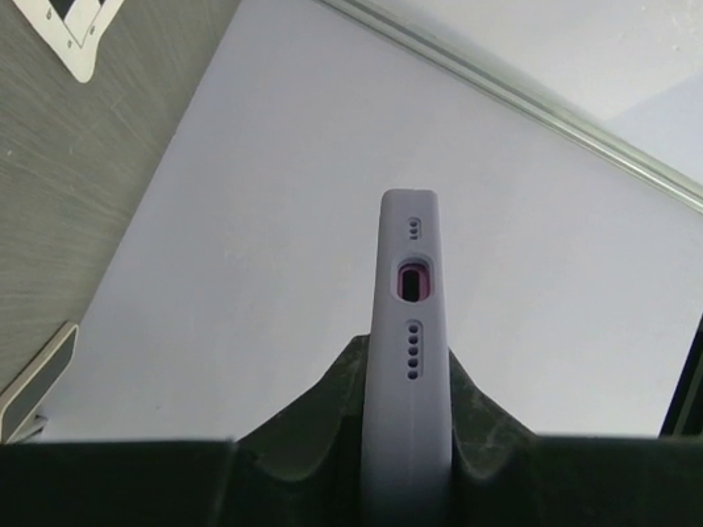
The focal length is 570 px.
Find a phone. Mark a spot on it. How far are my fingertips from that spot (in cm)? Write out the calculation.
Where the fingertips would meet: at (393, 349), depth ≈ 14.9 cm
Phone: at (407, 390), depth ≈ 8.7 cm
Forward = object depth − fingertip depth = 8.7 − 14.9 = -6.2 cm
Right of the fingertips ≈ 0.3 cm
Down from the fingertips ≈ -0.1 cm
Total distance = √(forward² + right² + down²) = √((-6.2)² + 0.3² + (-0.1)²) = 6.2 cm
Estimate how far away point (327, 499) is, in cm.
6.1
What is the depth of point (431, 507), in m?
0.08
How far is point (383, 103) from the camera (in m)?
0.88
